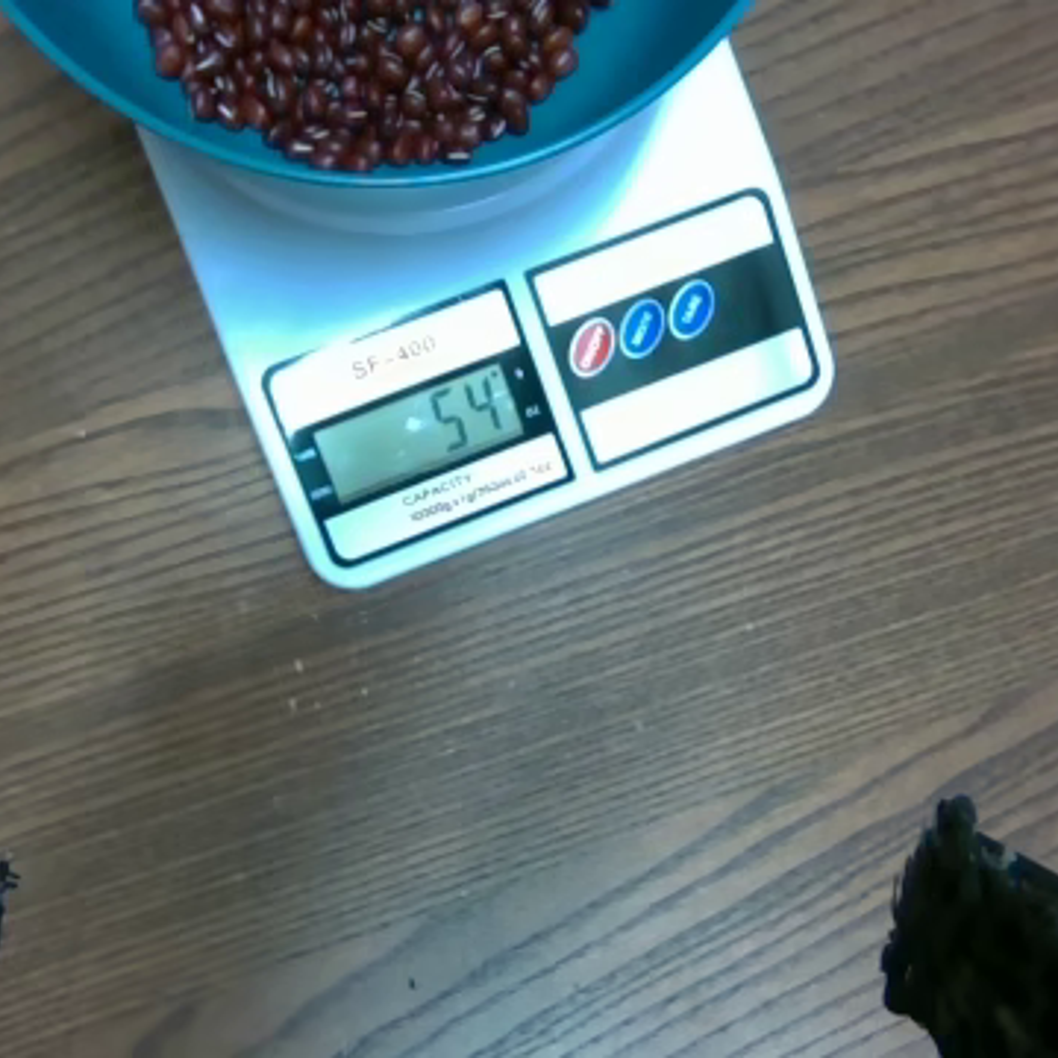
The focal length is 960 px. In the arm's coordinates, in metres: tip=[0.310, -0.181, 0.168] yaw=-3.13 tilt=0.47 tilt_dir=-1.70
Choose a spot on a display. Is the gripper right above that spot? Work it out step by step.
Display: pixel (451, 421)
Spot straight below the gripper: (416, 659)
Error right in the image: about 0.008 m
Error up in the image: about 0.064 m
Image right, in the arm's axes = (cos(yaw), sin(yaw)) = (cos(-3.13), sin(-3.13)) = (-1.000, -0.012)
Image up, in the arm's axes = (-sin(yaw), cos(yaw)) = (0.012, -1.000)
Move = error right * image right + error up * image up = 0.008 * (-1.000, -0.012) + 0.064 * (0.012, -1.000) = (-0.007, -0.064) m
New position = tip + move = (0.310, -0.181) + (-0.007, -0.064) = (0.303, -0.245) m
Length of the move = sqrt((-0.007)^2 + (-0.064)^2) = 0.064 m
Lined up (within 0.02 m)? 0.064 >= 0.02, so no
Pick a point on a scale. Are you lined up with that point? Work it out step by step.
Scale: pixel (509, 336)
Spot straight below the gripper: (416, 659)
Error right in the image: about 0.023 m
Error up in the image: about 0.087 m
Image right, in the arm's axes = (cos(yaw), sin(yaw)) = (cos(-3.13), sin(-3.13)) = (-1.000, -0.012)
Image up, in the arm's axes = (-sin(yaw), cos(yaw)) = (0.012, -1.000)
Move = error right * image right + error up * image up = 0.023 * (-1.000, -0.012) + 0.087 * (0.012, -1.000) = (-0.022, -0.087) m
New position = tip + move = (0.310, -0.181) + (-0.022, -0.087) = (0.288, -0.268) m
Length of the move = sqrt((-0.022)^2 + (-0.087)^2) = 0.090 m
Lined up (within 0.02 m)? 0.090 >= 0.02, so no
